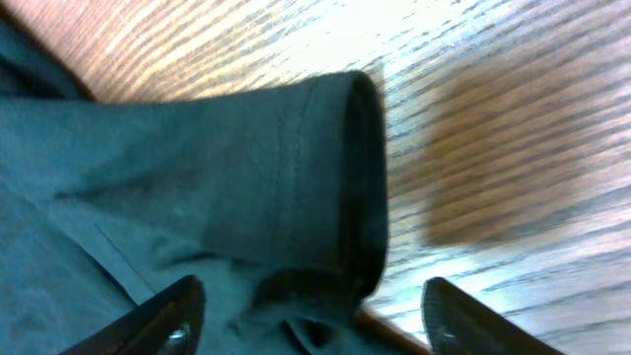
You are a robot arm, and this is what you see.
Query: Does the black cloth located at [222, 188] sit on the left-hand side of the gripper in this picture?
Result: Yes
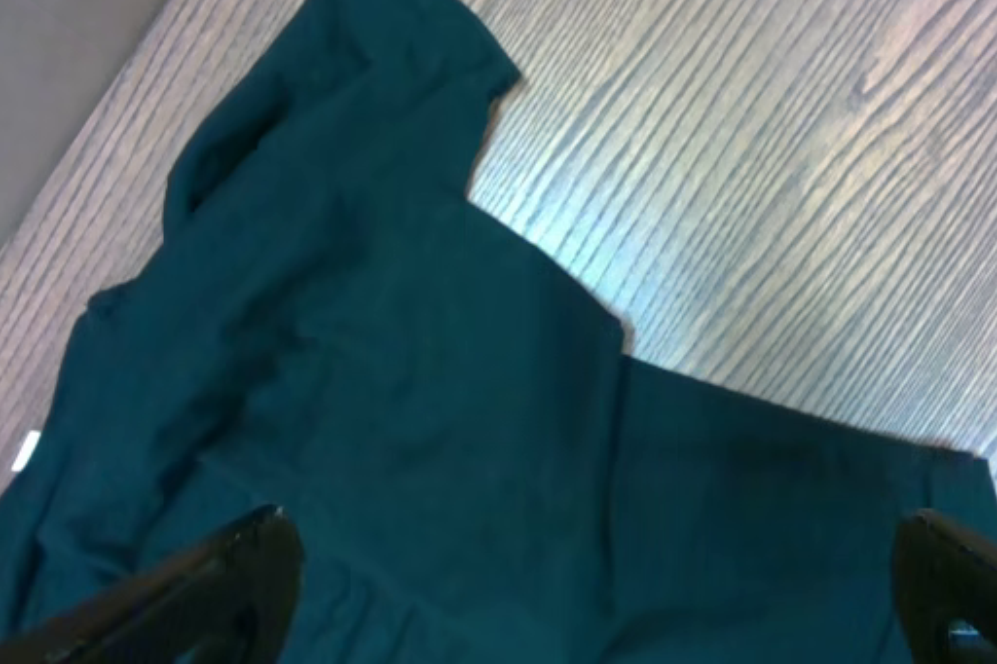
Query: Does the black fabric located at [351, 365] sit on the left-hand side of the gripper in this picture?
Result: Yes
